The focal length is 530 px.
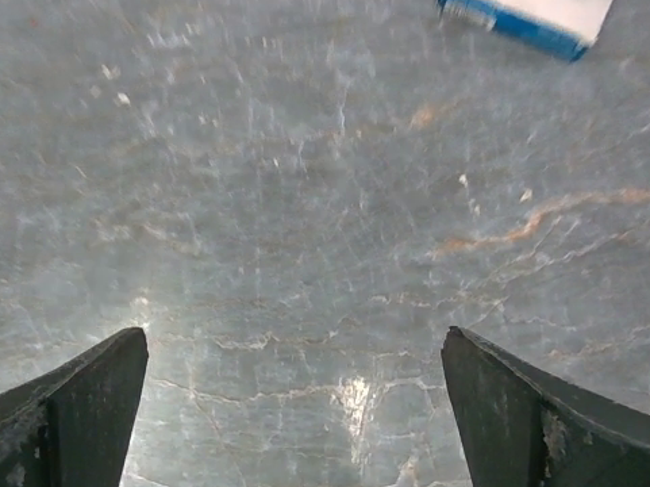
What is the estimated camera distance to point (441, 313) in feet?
1.273

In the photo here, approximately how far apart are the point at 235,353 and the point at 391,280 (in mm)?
126

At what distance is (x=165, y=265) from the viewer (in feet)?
1.281

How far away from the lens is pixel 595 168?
1.327ft

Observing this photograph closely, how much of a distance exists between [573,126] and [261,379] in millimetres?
300

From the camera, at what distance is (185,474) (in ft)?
1.212

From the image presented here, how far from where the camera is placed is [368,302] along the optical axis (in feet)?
1.274

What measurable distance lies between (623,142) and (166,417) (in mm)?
396

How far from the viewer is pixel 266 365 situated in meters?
0.381

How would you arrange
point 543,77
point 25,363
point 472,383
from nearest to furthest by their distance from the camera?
point 472,383, point 25,363, point 543,77

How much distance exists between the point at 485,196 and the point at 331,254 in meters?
0.122

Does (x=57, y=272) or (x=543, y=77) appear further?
(x=543, y=77)

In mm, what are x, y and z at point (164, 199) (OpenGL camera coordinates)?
(-122, 33, -397)

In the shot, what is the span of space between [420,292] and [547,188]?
12.3cm

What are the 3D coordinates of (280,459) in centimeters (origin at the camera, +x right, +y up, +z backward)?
(-3.2, -15.6, -37.2)

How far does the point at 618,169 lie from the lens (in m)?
0.405

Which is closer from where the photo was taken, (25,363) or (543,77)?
(25,363)

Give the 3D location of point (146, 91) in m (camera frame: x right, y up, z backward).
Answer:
(-0.138, 0.117, -0.409)

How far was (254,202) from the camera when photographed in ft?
1.305

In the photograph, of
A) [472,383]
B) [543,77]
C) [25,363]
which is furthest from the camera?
[543,77]

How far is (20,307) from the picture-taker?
0.385m

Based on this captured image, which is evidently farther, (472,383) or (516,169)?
(516,169)

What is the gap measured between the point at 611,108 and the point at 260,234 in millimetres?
281
